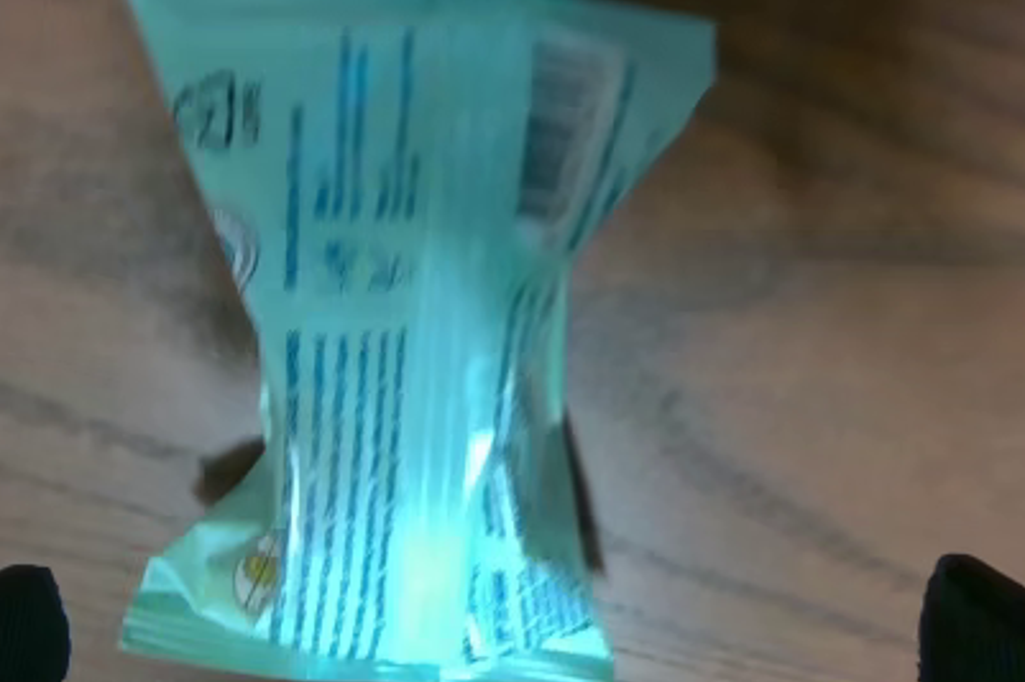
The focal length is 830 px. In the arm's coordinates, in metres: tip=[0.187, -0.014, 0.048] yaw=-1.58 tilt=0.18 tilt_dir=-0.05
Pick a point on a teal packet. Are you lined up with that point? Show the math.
Teal packet: at (430, 106)
Where the gripper would land: (447, 512)
Offset right in the image ≈ -0.003 m
Offset up in the image ≈ 0.056 m
Image right, in the arm's axes = (cos(yaw), sin(yaw)) = (cos(-1.58), sin(-1.58)) = (-0.009, -1.000)
Image up, in the arm's axes = (-sin(yaw), cos(yaw)) = (1.000, -0.009)
Move = offset right × image right + offset up × image up = -0.003 × (-0.009, -1.000) + 0.056 × (1.000, -0.009) = (0.056, 0.002) m
New position = tip + move = (0.187, -0.014) + (0.056, 0.002) = (0.243, -0.012) m
Distance to move = √(0.056² + 0.002²) = 0.056 m
Lined up (within 0.02 m)? 0.056 ≥ 0.02, so no
